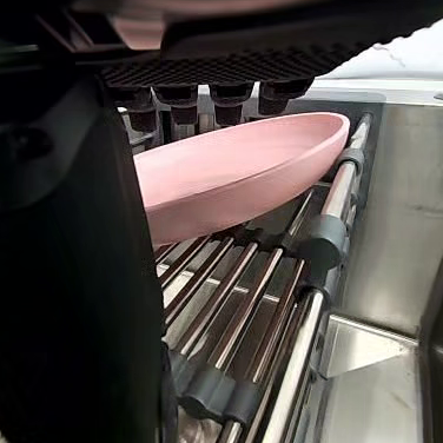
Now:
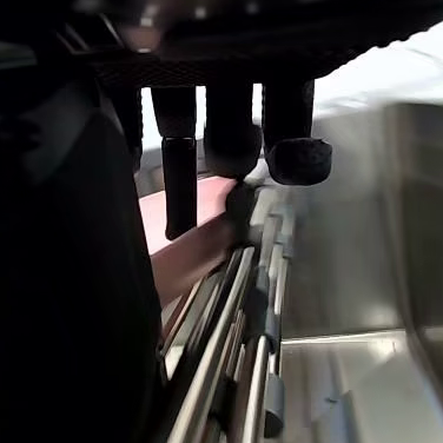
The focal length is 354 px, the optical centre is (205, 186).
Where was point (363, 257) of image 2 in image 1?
[406, 263]
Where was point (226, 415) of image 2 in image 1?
moved
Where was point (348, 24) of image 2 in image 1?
on the gripper
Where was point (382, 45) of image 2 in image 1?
on the gripper
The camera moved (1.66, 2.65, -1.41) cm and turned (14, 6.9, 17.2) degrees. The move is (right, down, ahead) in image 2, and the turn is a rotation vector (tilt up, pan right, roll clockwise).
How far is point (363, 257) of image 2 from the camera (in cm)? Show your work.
Same point in image 1: (406, 263)
Lens distortion: small
Corrected for the turn = (406, 263) rotated by (-14, -6.9, -17.2) degrees = (390, 292)
Parallax in y = 292 − 257 = 35 px
Pixels from centre = 292 − 186 = 106 px
Depth = (focal length × move down − pixels from centre × move ahead) ÷ parallax = (354 × 2.65 − 106 × (-1.41)) ÷ 35 = (938.1 − (-149.46)) ÷ 35 = 1087.56 ÷ 35 = 31.1 cm
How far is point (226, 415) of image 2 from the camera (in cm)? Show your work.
Same point in image 1: it moved, so can't triangulate
Depth by eye ≈ 6.5 cm
